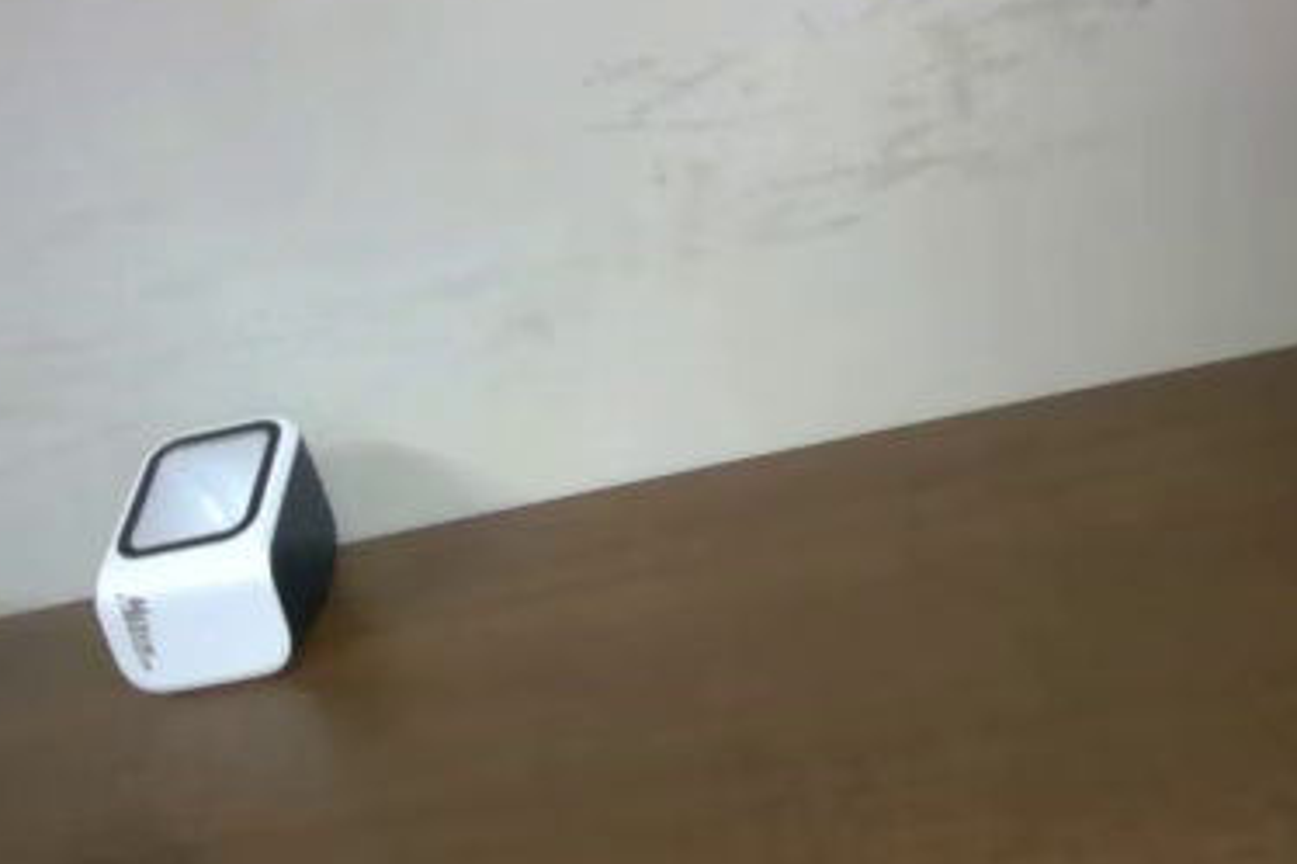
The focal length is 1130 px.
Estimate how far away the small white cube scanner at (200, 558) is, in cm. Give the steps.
Real span ≈ 11.6 cm
Edges: (98, 578), (334, 534)
Apparent span = √((334 − 98)² + (578 − 534)²) = 240 px
Distance = focal length × real span ÷ apparent span = 1130 × 11.6 ÷ 240 = 54.6 cm
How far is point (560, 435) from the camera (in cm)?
61.9
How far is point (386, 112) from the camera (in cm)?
54.0
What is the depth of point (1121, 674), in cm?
38.7
